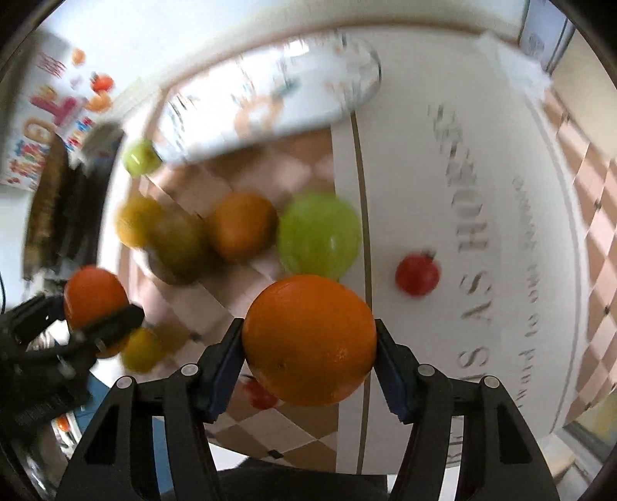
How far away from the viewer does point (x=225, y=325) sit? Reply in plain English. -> From the lens, point (x=225, y=325) is about 207mm away.
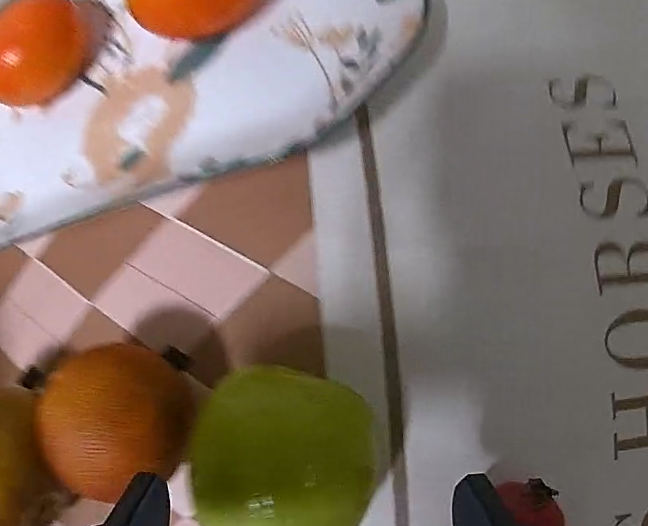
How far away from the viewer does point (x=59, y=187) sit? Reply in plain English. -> From the lens, point (x=59, y=187) is about 209mm away.
